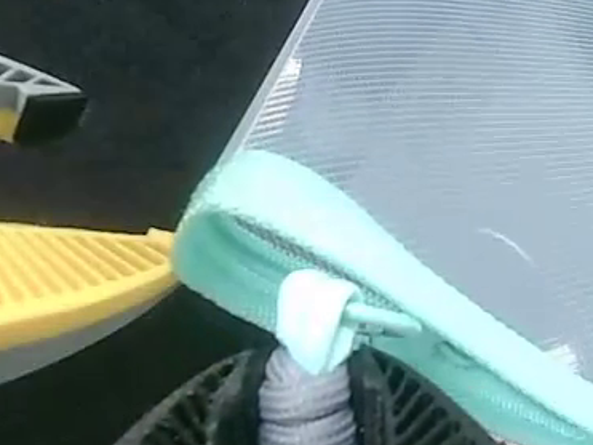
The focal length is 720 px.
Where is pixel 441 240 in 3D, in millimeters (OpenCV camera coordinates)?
(41, 5, 200)

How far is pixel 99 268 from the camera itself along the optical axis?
133 mm

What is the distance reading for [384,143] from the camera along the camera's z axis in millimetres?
224

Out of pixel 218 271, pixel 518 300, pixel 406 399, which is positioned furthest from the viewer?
pixel 518 300

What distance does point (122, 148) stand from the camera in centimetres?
24.2

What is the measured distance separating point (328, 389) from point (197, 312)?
0.123 metres

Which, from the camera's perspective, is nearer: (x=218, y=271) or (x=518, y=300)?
(x=218, y=271)

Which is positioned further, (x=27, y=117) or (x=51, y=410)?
(x=51, y=410)

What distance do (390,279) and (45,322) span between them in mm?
58

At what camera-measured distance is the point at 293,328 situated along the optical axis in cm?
11.3

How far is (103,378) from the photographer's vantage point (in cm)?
22.2

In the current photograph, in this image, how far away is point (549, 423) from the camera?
158 millimetres

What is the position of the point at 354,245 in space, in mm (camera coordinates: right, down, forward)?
(10, 4, 131)

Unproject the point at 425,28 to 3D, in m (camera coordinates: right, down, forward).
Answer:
(0.044, -0.066, 0.251)

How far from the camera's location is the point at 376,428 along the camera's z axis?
0.363 ft

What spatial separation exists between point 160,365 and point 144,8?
12.0 cm

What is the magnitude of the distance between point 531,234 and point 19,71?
0.450 ft

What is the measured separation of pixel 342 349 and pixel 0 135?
3.78 inches

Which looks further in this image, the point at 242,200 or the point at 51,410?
the point at 51,410

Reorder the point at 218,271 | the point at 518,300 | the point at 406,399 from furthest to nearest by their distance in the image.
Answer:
the point at 518,300, the point at 218,271, the point at 406,399

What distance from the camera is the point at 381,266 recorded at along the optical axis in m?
0.131

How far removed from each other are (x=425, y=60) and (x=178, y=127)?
8.5cm

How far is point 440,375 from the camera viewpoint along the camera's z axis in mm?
152
